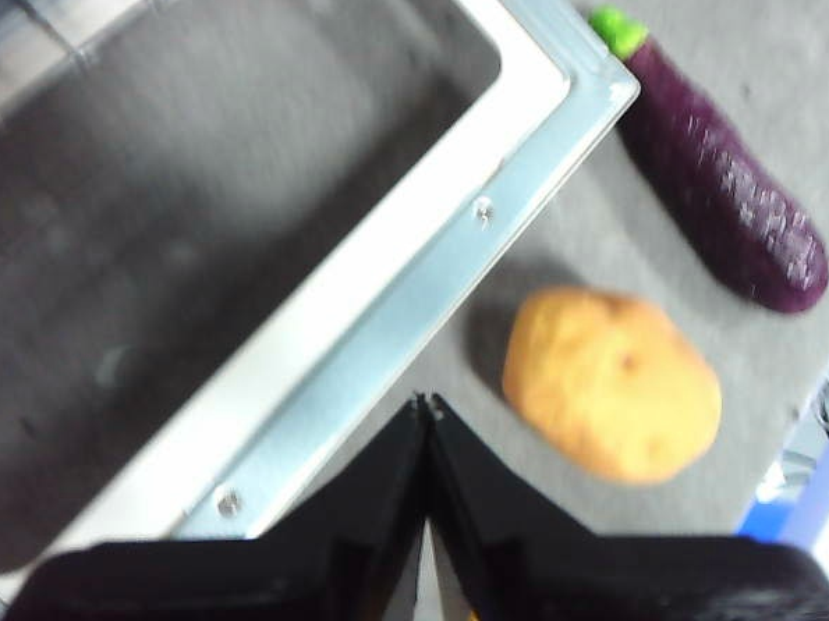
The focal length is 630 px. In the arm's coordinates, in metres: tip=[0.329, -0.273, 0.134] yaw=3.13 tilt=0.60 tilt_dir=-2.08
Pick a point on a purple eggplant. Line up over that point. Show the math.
Purple eggplant: pixel (754, 237)
Going straight down, the gripper lands at: (355, 421)
Offset right in the image ≈ 0.179 m
Offset up in the image ≈ 0.075 m
Image right, in the arm's axes = (cos(yaw), sin(yaw)) = (cos(3.13), sin(3.13)) = (-1.000, 0.012)
Image up, in the arm's axes = (-sin(yaw), cos(yaw)) = (-0.012, -1.000)
Move = offset right × image right + offset up × image up = 0.179 × (-1.000, 0.012) + 0.075 × (-0.012, -1.000) = (-0.180, -0.073) m
Target = tip + move = (0.329, -0.273) + (-0.180, -0.073) = (0.149, -0.346) m
Length of the move = √((-0.180)² + (-0.073)²) = 0.194 m
Lined up before moving (within 0.02 m)? 0.194 ≥ 0.02, so no
